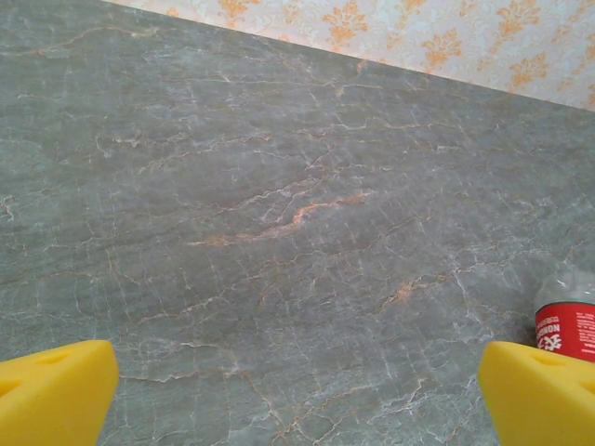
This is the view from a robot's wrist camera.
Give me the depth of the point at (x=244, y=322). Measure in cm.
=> 26.7 cm.
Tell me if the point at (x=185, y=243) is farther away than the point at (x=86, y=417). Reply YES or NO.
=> YES
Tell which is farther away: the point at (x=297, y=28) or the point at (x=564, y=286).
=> The farther one is the point at (x=297, y=28).
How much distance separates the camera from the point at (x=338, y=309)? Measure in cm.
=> Somewhere near 29.2 cm.
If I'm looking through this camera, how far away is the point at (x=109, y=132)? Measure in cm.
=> 32.8 cm, roughly.
